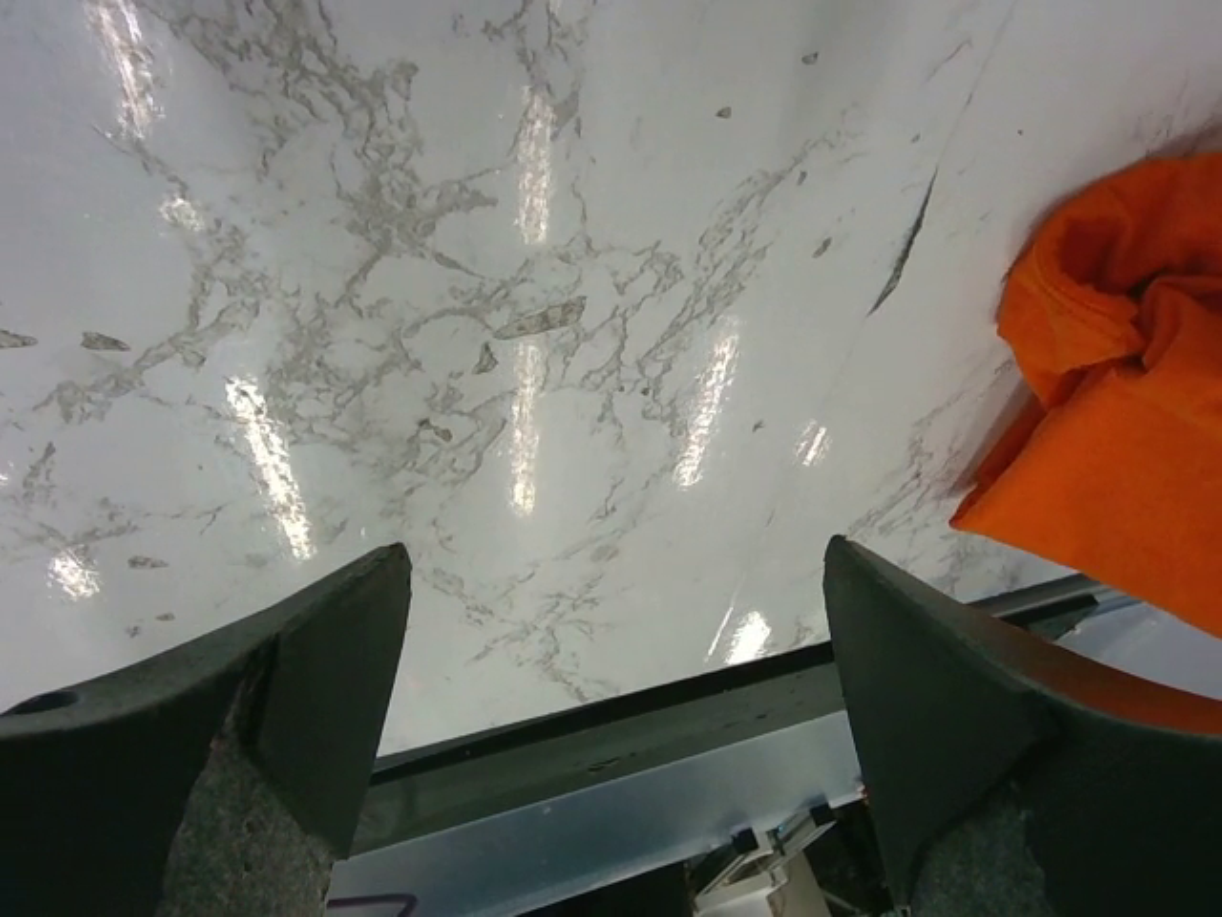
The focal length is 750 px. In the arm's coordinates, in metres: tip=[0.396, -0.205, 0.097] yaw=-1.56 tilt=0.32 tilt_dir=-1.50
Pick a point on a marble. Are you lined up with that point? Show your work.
Marble: pixel (587, 300)
Going straight down, the gripper lands at: (515, 304)
Gap right in the picture ~ 0.020 m
Gap up in the picture ~ -0.004 m
Picture right, in the arm's axes = (cos(yaw), sin(yaw)) = (cos(-1.56), sin(-1.56)) = (0.011, -1.000)
Picture up, in the arm's axes = (-sin(yaw), cos(yaw)) = (1.000, 0.011)
Move = gap right * picture right + gap up * picture up = 0.020 * (0.011, -1.000) + (-0.004) * (1.000, 0.011) = (-0.004, -0.020) m
Target = tip + move = (0.396, -0.205) + (-0.004, -0.020) = (0.392, -0.225) m
Distance to move = sqrt((-0.004)**2 + (-0.020)**2) = 0.02040 m
Lined up (within 0.02 m)? 0.02040 >= 0.02, so no
